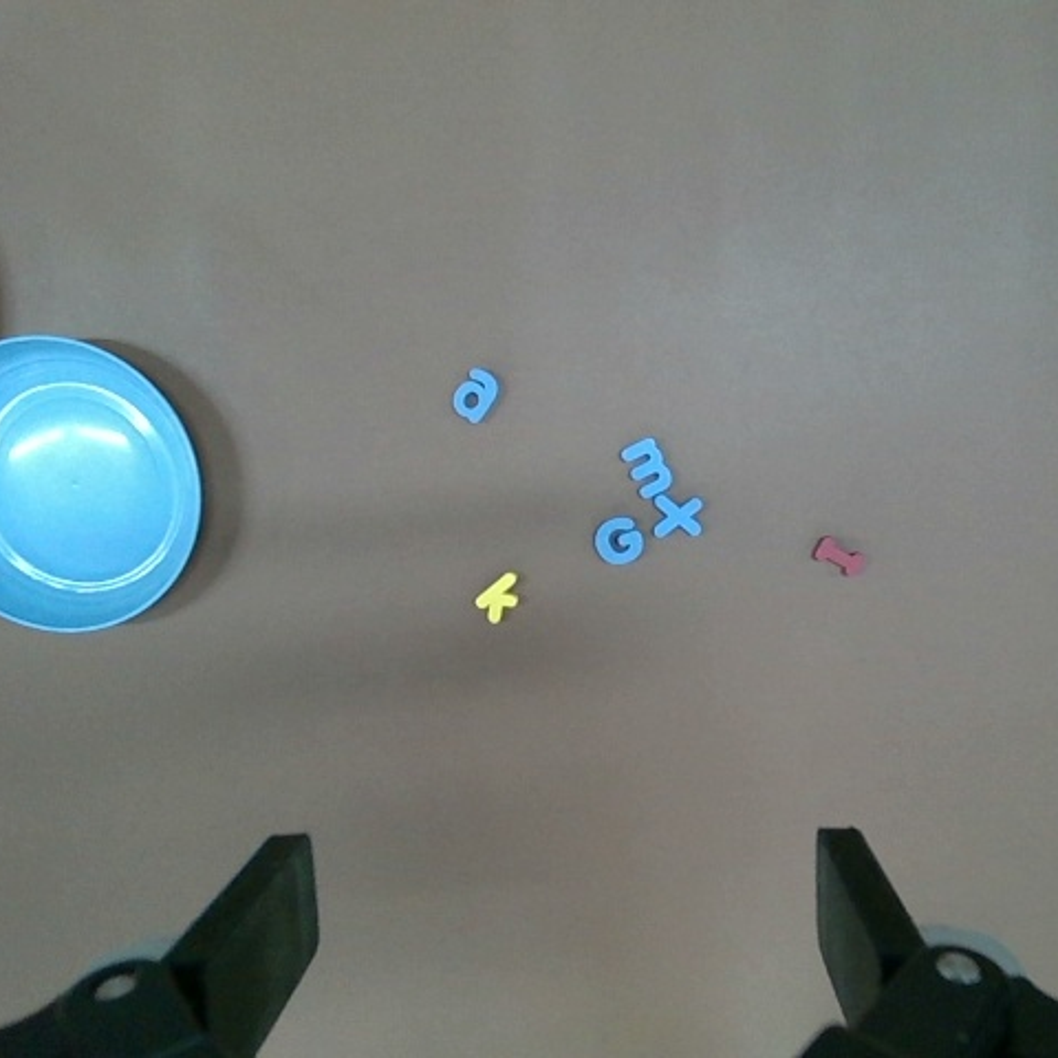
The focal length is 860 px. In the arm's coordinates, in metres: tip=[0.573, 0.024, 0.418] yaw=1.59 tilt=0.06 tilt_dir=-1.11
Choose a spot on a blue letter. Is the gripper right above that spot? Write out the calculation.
Blue letter: pixel (616, 538)
Spot straight below the gripper: (636, 533)
Gap right in the picture: about -0.014 m
Gap up in the picture: about -0.004 m
Picture right, in the arm's axes = (cos(yaw), sin(yaw)) = (cos(1.59), sin(1.59)) = (-0.019, 1.000)
Picture up, in the arm's axes = (-sin(yaw), cos(yaw)) = (-1.000, -0.019)
Move = gap right * picture right + gap up * picture up = -0.014 * (-0.019, 1.000) + (-0.004) * (-1.000, -0.019) = (0.004, -0.014) m
New position = tip + move = (0.573, 0.024) + (0.004, -0.014) = (0.577, 0.010) m
Distance to move = sqrt(0.004^2 + (-0.014)^2) = 0.015 m
Lined up (within 0.02 m)? 0.015 < 0.02, so yes
